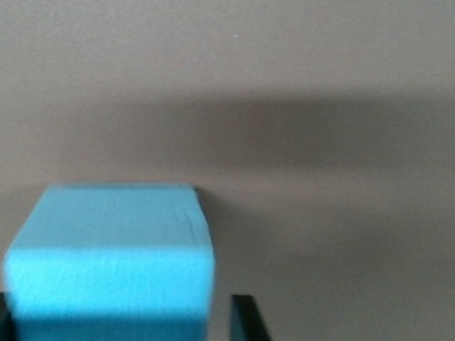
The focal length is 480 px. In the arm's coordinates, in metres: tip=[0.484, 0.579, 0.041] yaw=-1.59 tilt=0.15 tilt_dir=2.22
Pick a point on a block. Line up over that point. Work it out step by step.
Block: at (109, 265)
Where the gripper would land: (128, 315)
Offset right in the image ≈ -0.002 m
Offset up in the image ≈ 0.026 m
Image right, in the arm's axes = (cos(yaw), sin(yaw)) = (cos(-1.59), sin(-1.59)) = (-0.019, -1.000)
Image up, in the arm's axes = (-sin(yaw), cos(yaw)) = (1.000, -0.019)
Move = offset right × image right + offset up × image up = -0.002 × (-0.019, -1.000) + 0.026 × (1.000, -0.019) = (0.026, 0.002) m
Goal = tip + move = (0.484, 0.579) + (0.026, 0.002) = (0.510, 0.581) m
Length of the move = √(0.026² + 0.002²) = 0.026 m
Lined up before moving (within 0.02 m)? 0.026 ≥ 0.02, so no
